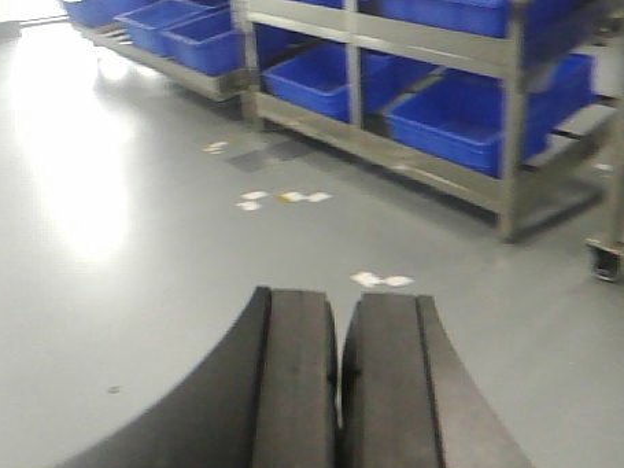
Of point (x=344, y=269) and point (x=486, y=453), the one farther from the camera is point (x=344, y=269).
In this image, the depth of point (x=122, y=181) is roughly 2.43 metres.
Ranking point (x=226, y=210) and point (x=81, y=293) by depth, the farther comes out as point (x=226, y=210).
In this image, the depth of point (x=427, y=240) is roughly 1.94 metres.
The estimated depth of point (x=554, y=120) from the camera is 2.02 metres.
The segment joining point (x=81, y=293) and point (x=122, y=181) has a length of 0.71 metres.
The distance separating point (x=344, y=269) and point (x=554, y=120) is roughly 0.80 metres.
